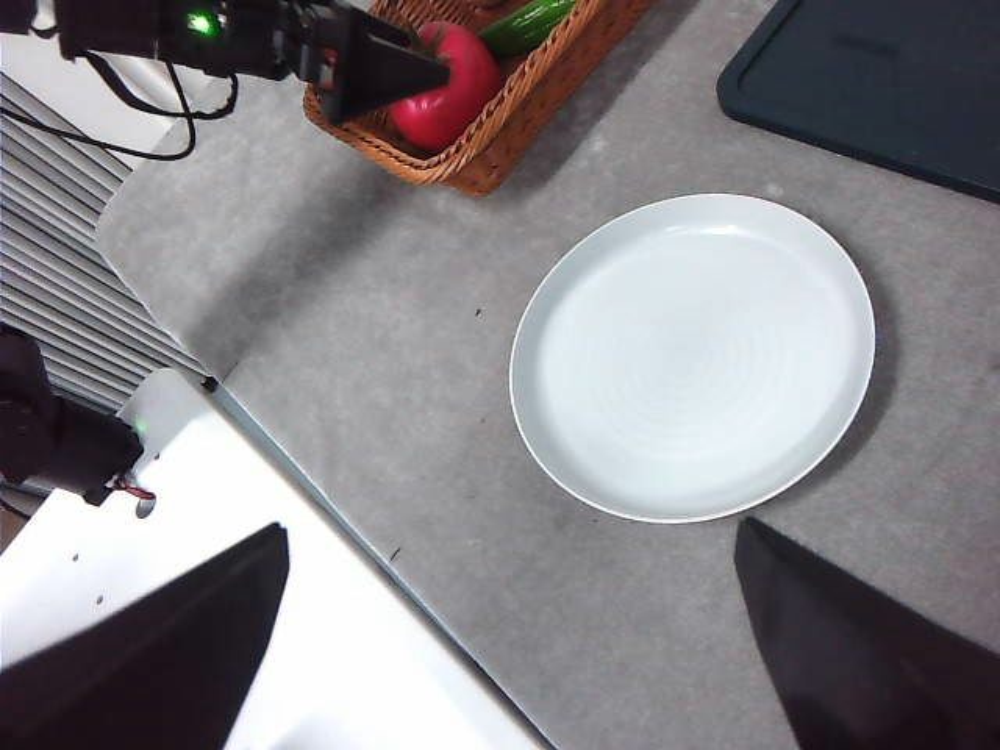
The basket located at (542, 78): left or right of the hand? The answer is right.
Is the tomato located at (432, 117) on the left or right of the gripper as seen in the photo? I'd say left.
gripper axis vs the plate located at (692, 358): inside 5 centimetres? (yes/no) No
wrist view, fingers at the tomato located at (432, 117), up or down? Move the hand up.
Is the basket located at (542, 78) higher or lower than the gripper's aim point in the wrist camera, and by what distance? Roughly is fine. Nudge it 8 centimetres up.
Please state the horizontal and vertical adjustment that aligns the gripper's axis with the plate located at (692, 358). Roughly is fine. Move 9 centimetres right and 5 centimetres down.
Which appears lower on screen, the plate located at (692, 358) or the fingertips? In the shot, the fingertips appear lower than the plate located at (692, 358).
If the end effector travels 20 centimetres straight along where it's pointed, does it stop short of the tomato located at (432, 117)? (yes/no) Yes
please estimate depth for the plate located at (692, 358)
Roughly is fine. 37 centimetres or so.
